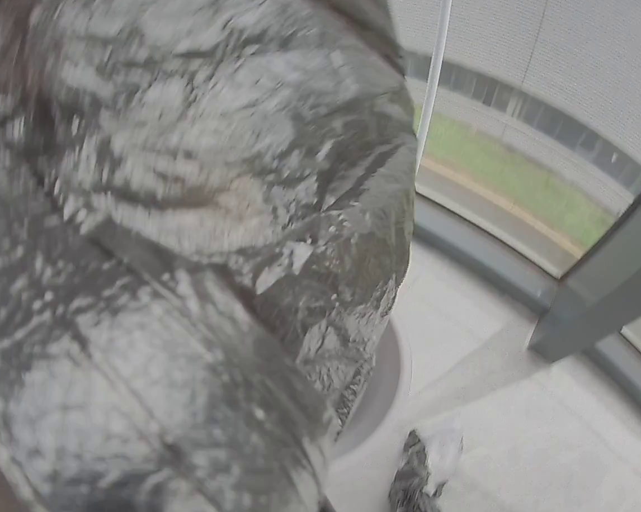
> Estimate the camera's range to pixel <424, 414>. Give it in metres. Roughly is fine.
0.44m.
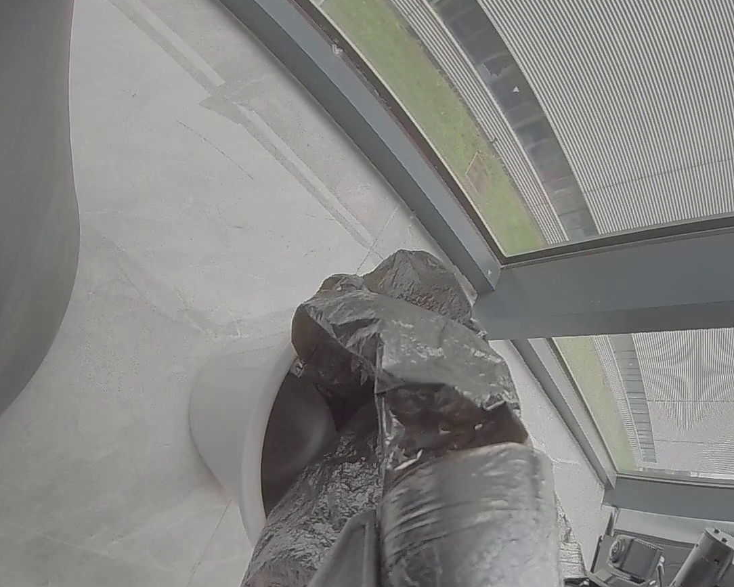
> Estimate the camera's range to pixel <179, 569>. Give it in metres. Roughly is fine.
0.29m.
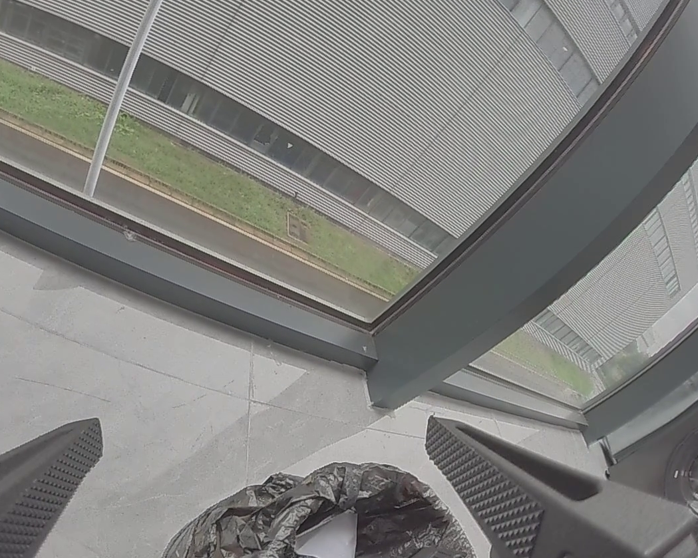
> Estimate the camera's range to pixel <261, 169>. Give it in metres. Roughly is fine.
0.47m.
